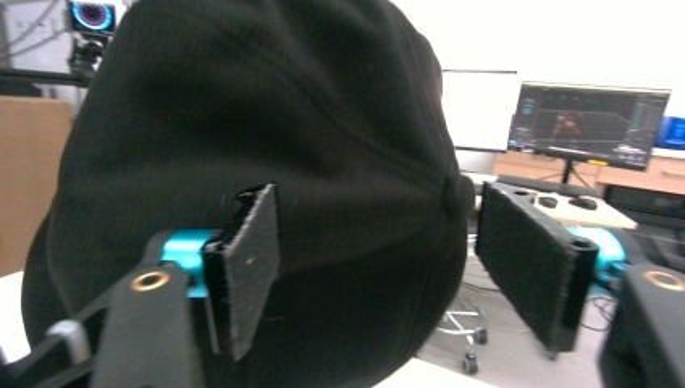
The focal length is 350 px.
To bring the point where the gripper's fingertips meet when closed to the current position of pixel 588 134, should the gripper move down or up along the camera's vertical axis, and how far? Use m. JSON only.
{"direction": "up", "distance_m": 0.260}

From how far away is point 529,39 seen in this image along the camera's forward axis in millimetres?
2456

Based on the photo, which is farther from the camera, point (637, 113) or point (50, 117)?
point (50, 117)

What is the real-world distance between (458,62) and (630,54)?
1.068m

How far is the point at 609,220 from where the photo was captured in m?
1.240

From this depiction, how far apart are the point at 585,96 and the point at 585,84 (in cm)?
4.8

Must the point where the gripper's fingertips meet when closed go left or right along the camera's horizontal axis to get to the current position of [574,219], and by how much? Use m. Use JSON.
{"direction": "right", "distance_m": 0.817}

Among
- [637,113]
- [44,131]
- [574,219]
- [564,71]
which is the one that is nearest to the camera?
[574,219]

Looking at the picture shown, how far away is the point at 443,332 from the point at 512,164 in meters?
1.249

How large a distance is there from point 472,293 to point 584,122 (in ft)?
3.414

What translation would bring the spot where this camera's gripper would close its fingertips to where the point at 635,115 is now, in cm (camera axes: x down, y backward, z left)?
(-32.2, -130.0, -118.2)

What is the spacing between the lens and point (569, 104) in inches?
60.22

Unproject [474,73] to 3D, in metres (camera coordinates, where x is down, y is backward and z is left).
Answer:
(-0.538, -1.571, -0.593)

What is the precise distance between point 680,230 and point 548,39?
142.6cm

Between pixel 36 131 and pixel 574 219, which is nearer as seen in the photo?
pixel 574 219

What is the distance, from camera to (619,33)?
218.4 cm

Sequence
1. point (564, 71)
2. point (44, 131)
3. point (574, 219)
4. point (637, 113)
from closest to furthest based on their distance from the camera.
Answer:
point (574, 219) < point (637, 113) < point (44, 131) < point (564, 71)

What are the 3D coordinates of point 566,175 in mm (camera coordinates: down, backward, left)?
(-87, -1684, -1081)

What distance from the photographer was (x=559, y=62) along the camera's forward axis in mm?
2382

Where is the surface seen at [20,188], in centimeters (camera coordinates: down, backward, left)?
(-2.3, -155.4, 143.4)

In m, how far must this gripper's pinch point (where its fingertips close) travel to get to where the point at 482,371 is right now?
1.620

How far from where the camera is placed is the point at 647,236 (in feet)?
6.811

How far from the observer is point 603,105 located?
57.65 inches

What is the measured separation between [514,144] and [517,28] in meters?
1.310

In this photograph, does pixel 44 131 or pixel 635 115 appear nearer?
pixel 635 115

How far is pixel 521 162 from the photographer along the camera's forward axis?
2.278 meters

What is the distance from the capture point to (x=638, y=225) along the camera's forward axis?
208.2 centimetres
